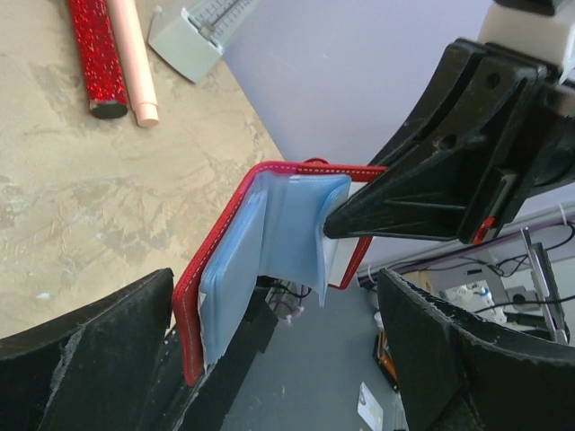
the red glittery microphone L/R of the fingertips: left
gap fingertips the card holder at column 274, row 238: 5.7 centimetres
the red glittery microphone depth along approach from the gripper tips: 33.3 centimetres
